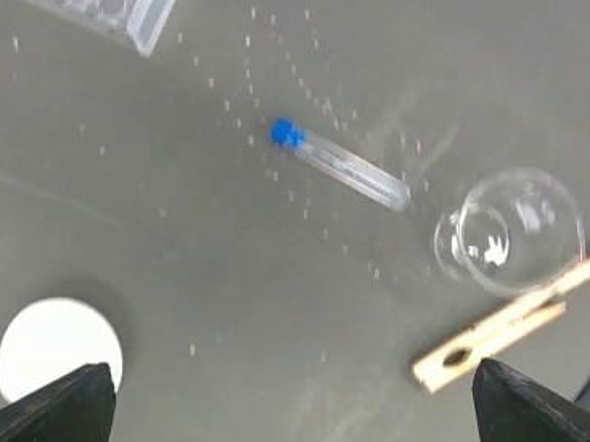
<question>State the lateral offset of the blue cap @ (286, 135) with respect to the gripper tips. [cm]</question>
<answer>0.3 cm to the left</answer>
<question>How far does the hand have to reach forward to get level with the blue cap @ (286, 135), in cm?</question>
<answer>Approximately 20.8 cm</answer>
